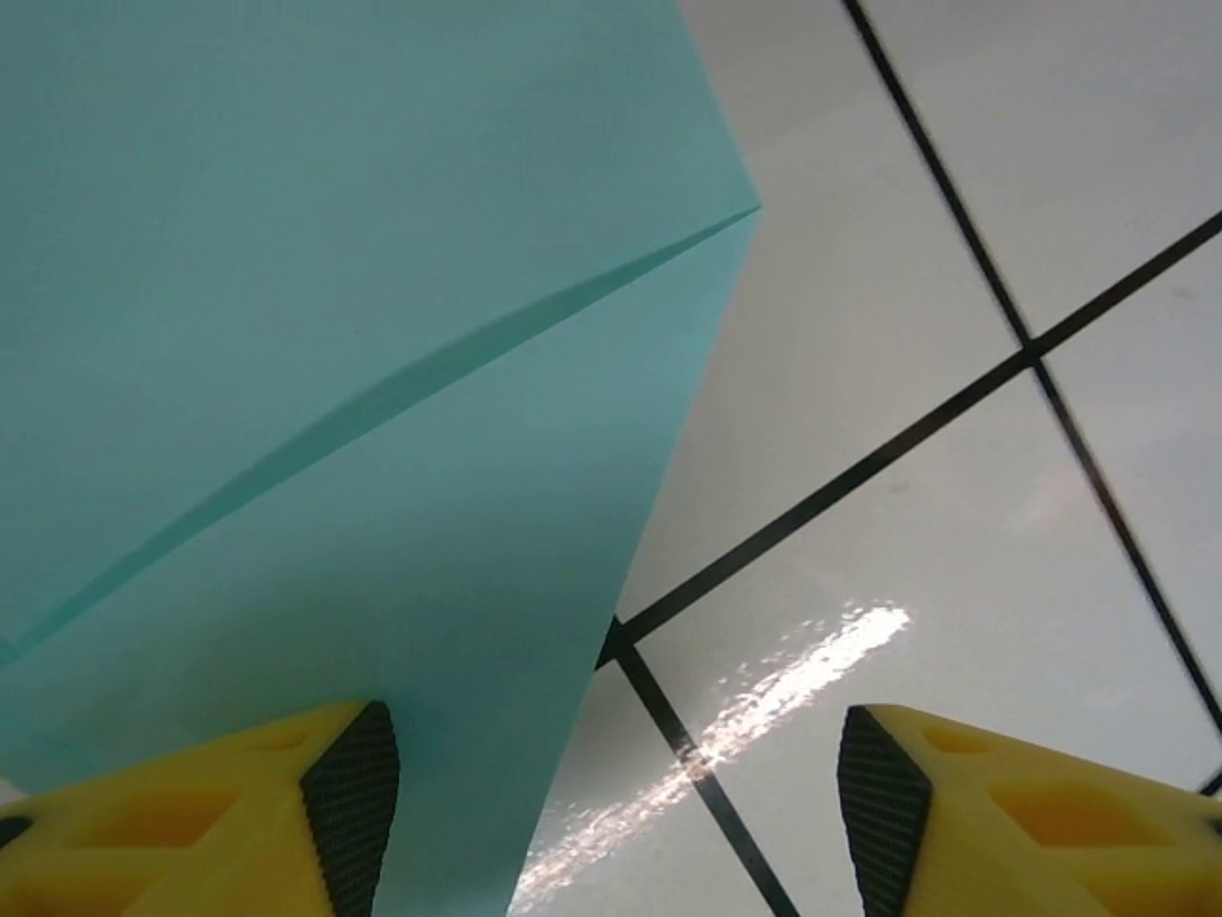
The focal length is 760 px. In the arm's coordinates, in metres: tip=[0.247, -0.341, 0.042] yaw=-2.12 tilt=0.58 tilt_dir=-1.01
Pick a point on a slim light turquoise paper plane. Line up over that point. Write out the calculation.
Slim light turquoise paper plane: at (367, 276)
Going straight down, the gripper lands at: (564, 681)
Offset right in the picture ≈ -0.032 m
Offset up in the picture ≈ 0.065 m
Picture right, in the arm's axes = (cos(yaw), sin(yaw)) = (cos(-2.12), sin(-2.12)) = (-0.522, -0.853)
Picture up, in the arm's axes = (-sin(yaw), cos(yaw)) = (0.853, -0.522)
Move = offset right * picture right + offset up * picture up = -0.032 * (-0.522, -0.853) + 0.065 * (0.853, -0.522) = (0.072, -0.007) m
Target = tip + move = (0.247, -0.341) + (0.072, -0.007) = (0.319, -0.348) m
Distance to move = sqrt(0.072^2 + (-0.007)^2) = 0.072 m
Lined up before moving (within 0.02 m)? 0.072 >= 0.02, so no
